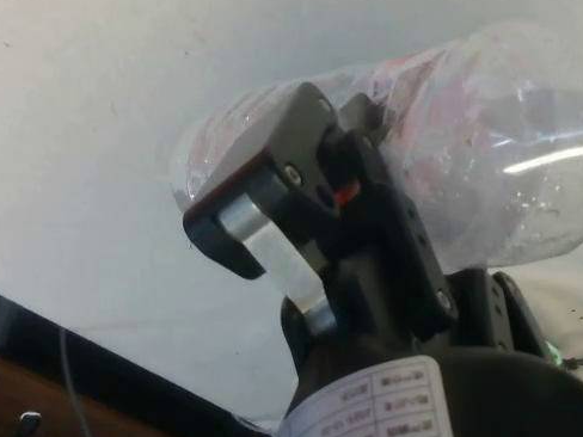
> Estimate the camera's range to the spot at pixel (x=68, y=184). [inches] Reply in plain English.
From the look of it, the spot at pixel (x=68, y=184) is 24.7in from the camera.
> How far is the spot at pixel (x=145, y=400) from where the picture was taken? [inches] Reply in plain English.
The depth of the spot at pixel (x=145, y=400) is 43.6in.
> how far away is the spot at pixel (x=109, y=354) from the camera in this shot
[inches] Reply in plain English.
The spot at pixel (x=109, y=354) lies at roughly 39.5in from the camera.
> What distance is the spot at pixel (x=182, y=254) from the camera at? [inches] Reply in plain English.
Measured from the camera, the spot at pixel (x=182, y=254) is 27.7in away.
> From where this photo was taken, how far away is the spot at pixel (x=149, y=213)? [inches] Reply in plain English.
The z-distance from the camera to the spot at pixel (x=149, y=213) is 25.8in.
